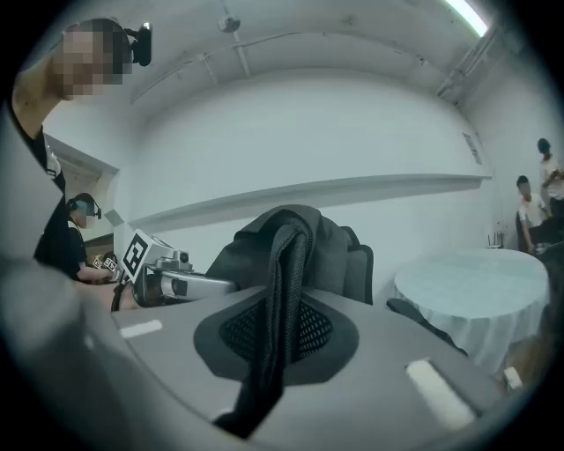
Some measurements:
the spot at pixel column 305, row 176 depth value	0.886 m
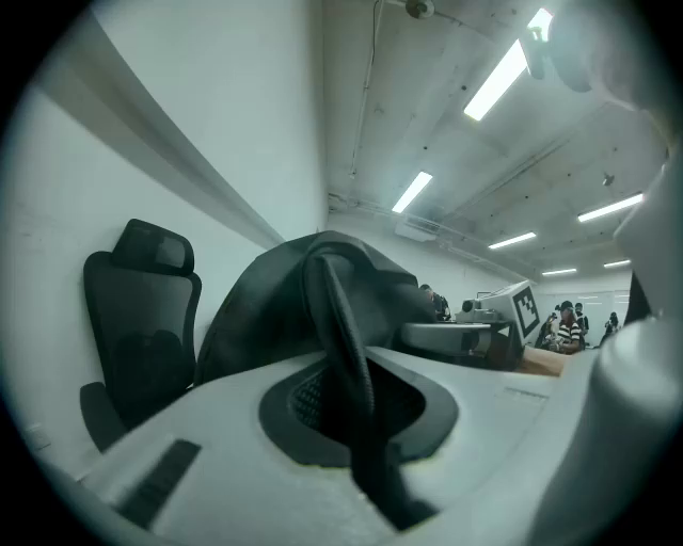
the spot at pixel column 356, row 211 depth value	4.339 m
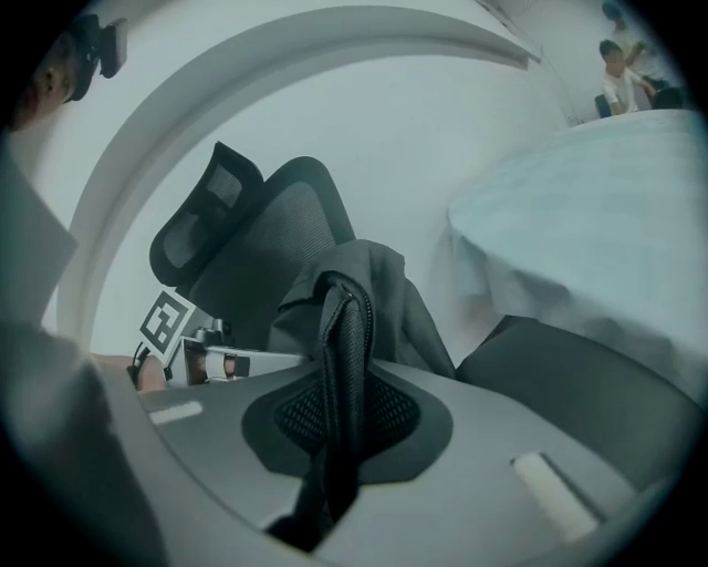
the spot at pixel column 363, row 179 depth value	0.413 m
